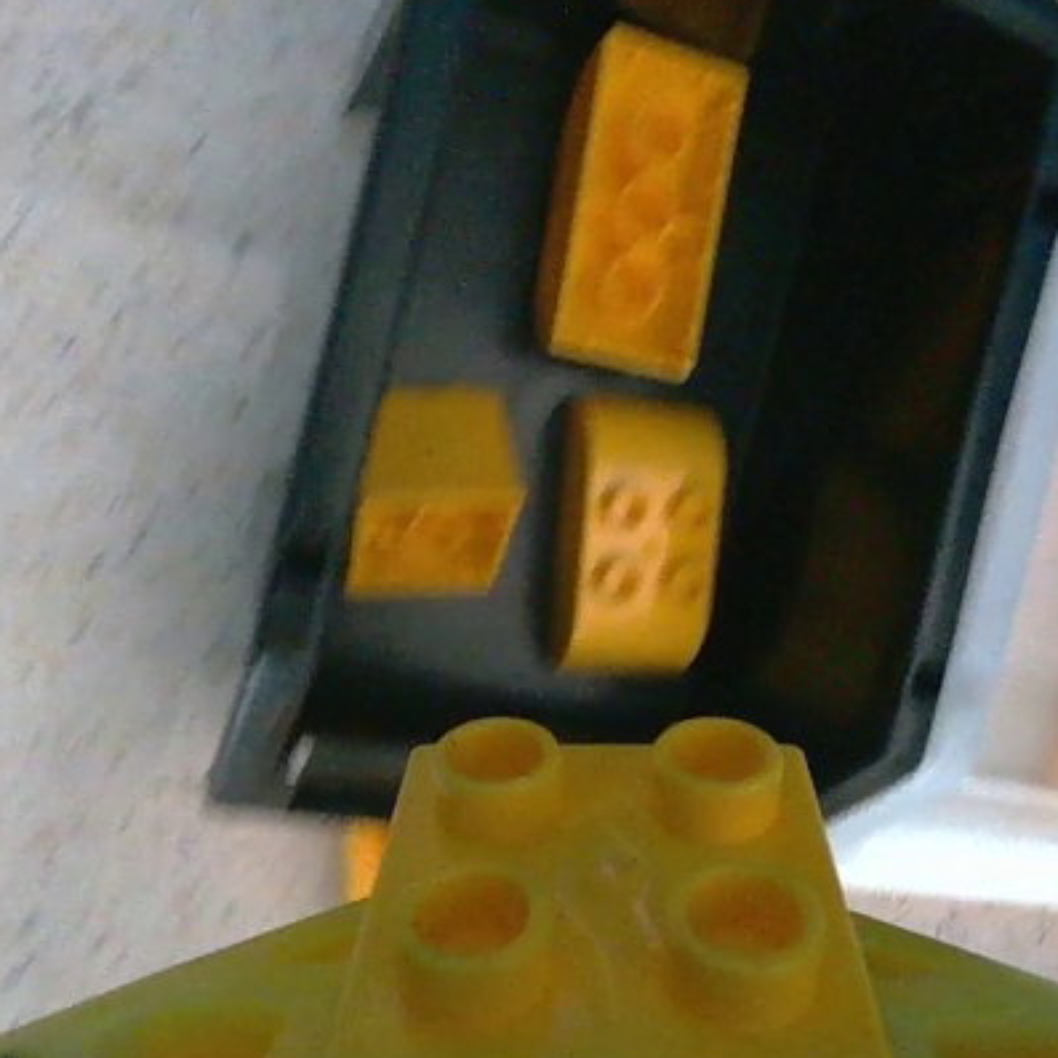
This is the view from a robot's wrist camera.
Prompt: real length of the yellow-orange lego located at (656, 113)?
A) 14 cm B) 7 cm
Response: B

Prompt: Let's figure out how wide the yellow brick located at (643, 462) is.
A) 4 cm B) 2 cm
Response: A

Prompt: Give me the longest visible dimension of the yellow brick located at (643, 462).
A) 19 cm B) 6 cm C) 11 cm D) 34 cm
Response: B

